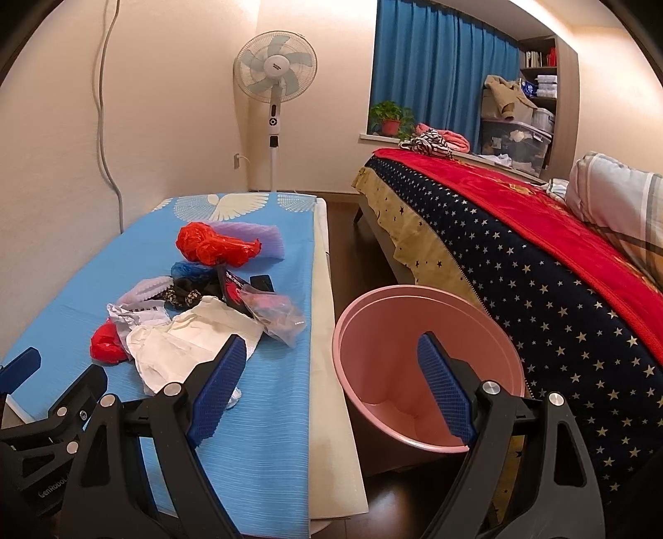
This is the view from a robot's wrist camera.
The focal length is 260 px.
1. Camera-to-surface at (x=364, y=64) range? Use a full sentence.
From where the picture was taken, the surface at (x=364, y=64) is about 123 cm away.
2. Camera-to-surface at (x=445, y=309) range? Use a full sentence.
From where the picture was taken, the surface at (x=445, y=309) is about 36 cm away.
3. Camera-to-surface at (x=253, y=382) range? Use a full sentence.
From where the picture was taken, the surface at (x=253, y=382) is about 21 cm away.
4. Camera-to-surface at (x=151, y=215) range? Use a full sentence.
From where the picture was taken, the surface at (x=151, y=215) is about 52 cm away.
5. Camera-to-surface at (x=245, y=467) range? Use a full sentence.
From where the picture was taken, the surface at (x=245, y=467) is about 14 cm away.
